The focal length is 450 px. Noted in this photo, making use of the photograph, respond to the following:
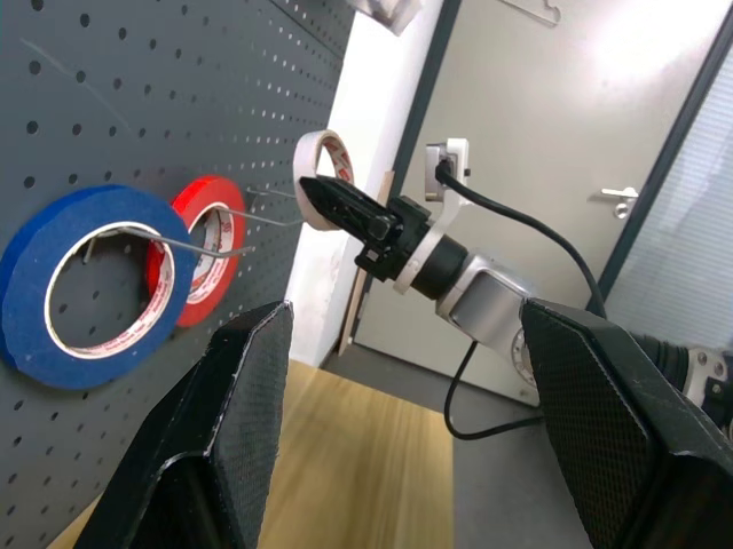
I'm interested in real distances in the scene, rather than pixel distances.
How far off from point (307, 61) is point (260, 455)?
49.3cm

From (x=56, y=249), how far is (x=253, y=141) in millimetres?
246

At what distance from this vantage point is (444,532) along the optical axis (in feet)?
1.38

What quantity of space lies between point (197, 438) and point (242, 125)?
373mm

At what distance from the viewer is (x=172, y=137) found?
0.986ft

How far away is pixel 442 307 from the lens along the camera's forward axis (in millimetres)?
355

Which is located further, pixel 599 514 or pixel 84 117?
pixel 84 117

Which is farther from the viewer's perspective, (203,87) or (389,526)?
(389,526)

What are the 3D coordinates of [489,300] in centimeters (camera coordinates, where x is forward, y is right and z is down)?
(34.0, 9.4, 1.8)

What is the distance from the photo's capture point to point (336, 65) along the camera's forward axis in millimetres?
584

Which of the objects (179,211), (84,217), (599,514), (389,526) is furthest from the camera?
(389,526)

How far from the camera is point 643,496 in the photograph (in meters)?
0.06

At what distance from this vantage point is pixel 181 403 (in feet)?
0.21

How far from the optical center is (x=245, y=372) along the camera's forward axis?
0.07 metres

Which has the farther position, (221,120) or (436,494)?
(436,494)

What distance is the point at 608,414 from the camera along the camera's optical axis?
2.65 inches

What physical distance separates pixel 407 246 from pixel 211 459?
11.51 inches

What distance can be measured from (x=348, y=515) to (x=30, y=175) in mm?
361

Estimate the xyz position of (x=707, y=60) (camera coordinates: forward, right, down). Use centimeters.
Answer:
(132.4, 101.9, -64.8)

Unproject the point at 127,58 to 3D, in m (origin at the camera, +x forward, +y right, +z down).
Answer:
(0.241, -0.128, -0.118)

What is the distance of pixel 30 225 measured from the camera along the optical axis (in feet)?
0.66

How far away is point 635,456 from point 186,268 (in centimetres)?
27.7

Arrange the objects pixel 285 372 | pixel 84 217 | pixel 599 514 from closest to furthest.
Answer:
pixel 599 514, pixel 285 372, pixel 84 217
